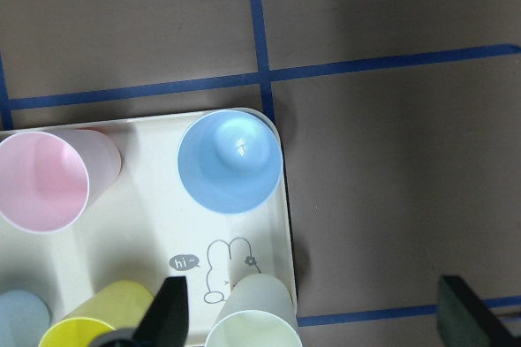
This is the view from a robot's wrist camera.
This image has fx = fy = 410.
**how far to the cup at (56, 172) from the fingertips
1. 11.4 inches
2. 23.2 inches
3. 47.2 inches
4. 95.8 inches**
1

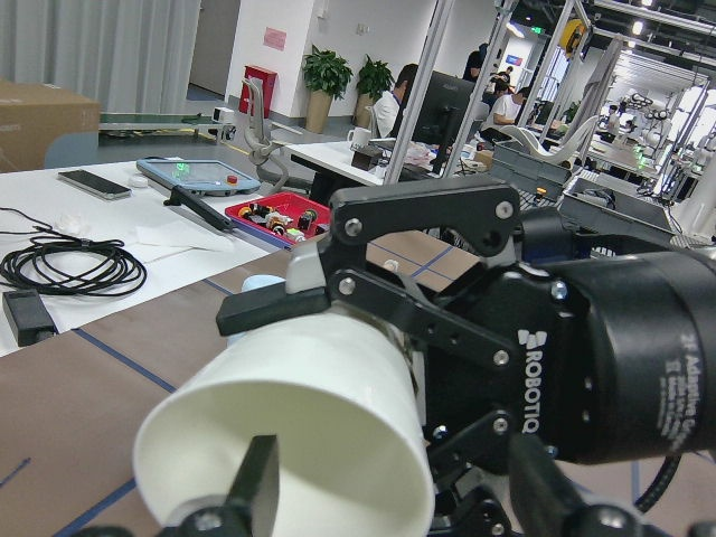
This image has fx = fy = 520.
**how far to the cup at (319, 380) from the fingertips
1. 1.2 inches
2. 1.9 inches**
2

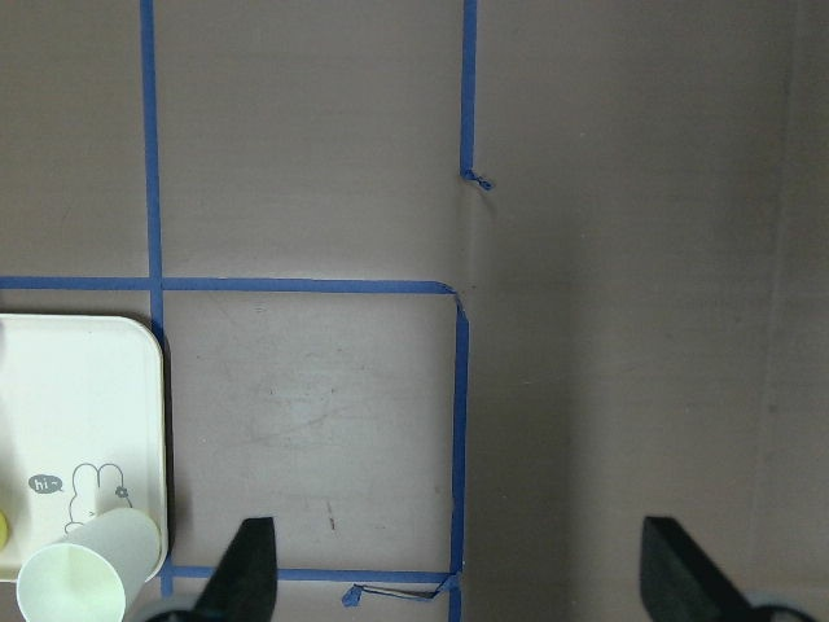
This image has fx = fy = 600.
**how far to the cup from the fingertips
1. 8.2 inches
2. 36.6 inches
3. 17.4 inches
4. 3.9 inches**
3

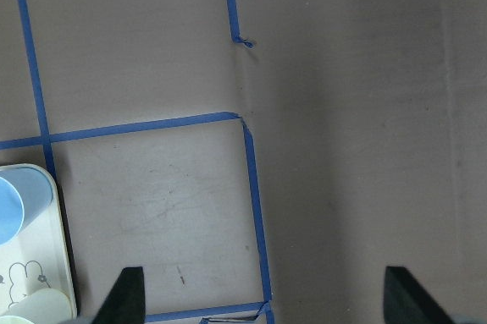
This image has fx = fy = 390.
**how far to the cup at (4, 200) from the fingertips
1. 16.5 inches
2. 28.6 inches**
1

